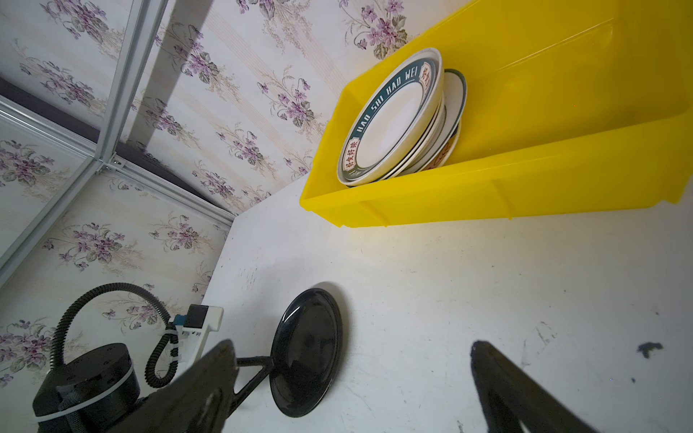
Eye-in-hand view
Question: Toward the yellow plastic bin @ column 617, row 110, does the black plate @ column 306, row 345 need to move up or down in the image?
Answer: up

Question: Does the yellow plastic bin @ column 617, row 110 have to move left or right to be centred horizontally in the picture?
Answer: left

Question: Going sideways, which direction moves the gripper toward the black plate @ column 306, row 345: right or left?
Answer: left

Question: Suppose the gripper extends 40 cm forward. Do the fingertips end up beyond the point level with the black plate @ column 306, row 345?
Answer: yes

